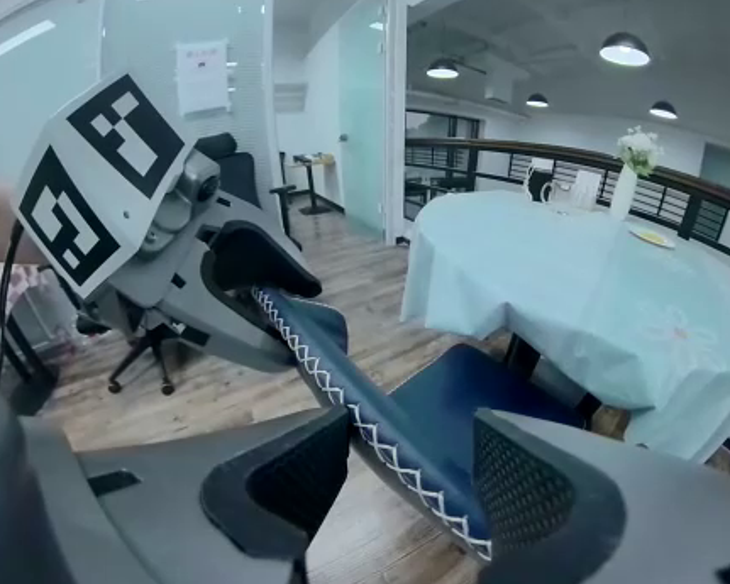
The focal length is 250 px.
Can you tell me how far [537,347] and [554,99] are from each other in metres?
6.370

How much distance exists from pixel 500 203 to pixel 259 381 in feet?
4.008

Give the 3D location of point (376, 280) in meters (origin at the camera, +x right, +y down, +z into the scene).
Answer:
(0.085, -0.086, 1.879)

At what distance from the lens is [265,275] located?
213mm

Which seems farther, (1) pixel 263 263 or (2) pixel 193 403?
(2) pixel 193 403

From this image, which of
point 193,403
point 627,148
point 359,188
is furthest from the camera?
point 359,188

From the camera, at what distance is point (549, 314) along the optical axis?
259 millimetres

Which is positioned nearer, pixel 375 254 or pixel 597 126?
pixel 375 254

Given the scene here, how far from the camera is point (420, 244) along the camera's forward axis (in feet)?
1.686

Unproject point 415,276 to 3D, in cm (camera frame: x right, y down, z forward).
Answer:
(11.5, -3.5, 57.4)

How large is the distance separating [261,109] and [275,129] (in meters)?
0.162

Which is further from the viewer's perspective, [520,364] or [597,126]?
[597,126]

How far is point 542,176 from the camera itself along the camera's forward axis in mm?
705

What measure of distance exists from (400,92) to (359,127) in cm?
56.7

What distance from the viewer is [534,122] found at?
425.9 cm

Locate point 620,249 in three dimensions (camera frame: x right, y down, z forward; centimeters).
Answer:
(56.1, -9.1, 39.2)

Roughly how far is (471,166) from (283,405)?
70.56 inches

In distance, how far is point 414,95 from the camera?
3.679 m

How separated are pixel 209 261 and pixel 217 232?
29mm

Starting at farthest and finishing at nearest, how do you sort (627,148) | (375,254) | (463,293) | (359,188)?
(359,188)
(375,254)
(627,148)
(463,293)

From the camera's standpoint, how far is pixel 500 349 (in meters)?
1.163

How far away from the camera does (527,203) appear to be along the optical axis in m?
0.709

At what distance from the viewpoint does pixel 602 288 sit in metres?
0.281
